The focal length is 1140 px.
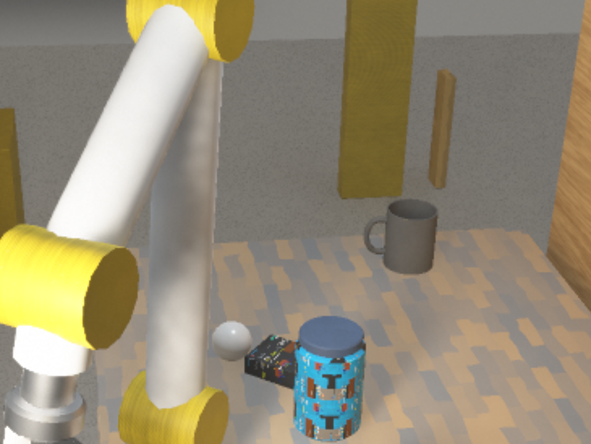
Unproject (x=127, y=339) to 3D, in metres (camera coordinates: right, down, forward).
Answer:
(-0.248, 0.173, 1.666)

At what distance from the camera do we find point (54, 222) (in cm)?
99.6

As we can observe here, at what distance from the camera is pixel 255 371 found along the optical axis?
158.3cm

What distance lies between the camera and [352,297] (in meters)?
1.800

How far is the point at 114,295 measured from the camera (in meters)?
0.977

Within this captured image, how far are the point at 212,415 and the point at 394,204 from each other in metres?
0.693

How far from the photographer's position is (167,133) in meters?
1.072

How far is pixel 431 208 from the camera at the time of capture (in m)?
1.889

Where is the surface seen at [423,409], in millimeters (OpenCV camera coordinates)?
(173, 253, 1528)

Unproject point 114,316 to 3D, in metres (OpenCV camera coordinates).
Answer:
(-0.157, 0.082, 0.984)

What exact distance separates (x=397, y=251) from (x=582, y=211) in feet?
1.106

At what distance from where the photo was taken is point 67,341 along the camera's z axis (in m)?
0.973

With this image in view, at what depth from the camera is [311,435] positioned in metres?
1.450

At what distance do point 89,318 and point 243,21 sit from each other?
0.381 metres

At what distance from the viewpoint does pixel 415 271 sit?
1.872m
